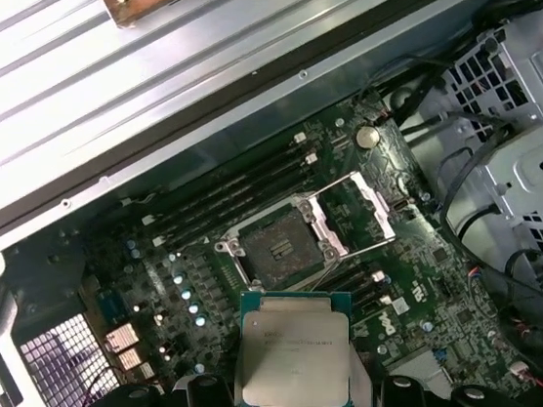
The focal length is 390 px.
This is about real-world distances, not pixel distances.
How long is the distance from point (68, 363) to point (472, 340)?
0.370m

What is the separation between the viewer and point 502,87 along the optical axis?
288mm

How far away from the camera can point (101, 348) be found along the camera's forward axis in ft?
1.007

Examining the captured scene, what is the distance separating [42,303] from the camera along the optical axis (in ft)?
0.812

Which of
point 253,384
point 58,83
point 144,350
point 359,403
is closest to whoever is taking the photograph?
point 359,403

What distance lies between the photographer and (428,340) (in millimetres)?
342

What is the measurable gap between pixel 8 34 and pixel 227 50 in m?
0.214

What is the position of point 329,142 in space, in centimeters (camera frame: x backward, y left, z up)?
(-34.6, -5.2, 5.4)

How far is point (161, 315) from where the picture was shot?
33.5 centimetres

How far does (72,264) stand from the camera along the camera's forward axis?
285 mm

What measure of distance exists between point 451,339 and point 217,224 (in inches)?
9.11

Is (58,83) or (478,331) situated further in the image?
(58,83)

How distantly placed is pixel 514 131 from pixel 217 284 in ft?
0.879

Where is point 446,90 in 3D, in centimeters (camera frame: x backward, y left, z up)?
(-35.9, -16.4, 10.6)

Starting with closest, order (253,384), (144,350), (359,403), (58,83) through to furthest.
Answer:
(359,403)
(253,384)
(144,350)
(58,83)

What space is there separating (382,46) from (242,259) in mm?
209

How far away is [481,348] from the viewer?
0.341 meters

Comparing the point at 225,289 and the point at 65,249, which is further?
the point at 225,289

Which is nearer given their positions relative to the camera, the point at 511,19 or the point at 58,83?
the point at 511,19

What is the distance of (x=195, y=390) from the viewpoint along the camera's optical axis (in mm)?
104

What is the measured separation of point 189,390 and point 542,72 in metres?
0.298

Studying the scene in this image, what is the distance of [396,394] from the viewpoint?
0.338ft

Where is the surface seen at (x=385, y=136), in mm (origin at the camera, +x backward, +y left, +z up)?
(-345, -102, 60)
